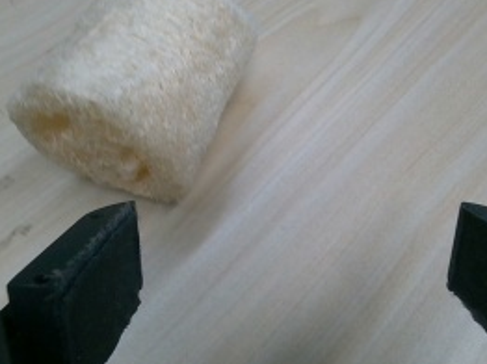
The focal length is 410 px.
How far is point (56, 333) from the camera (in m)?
0.063
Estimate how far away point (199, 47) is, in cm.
13.9
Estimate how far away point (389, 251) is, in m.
0.155
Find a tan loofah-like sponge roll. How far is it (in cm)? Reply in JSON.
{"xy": [119, 104], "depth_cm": 11.8}
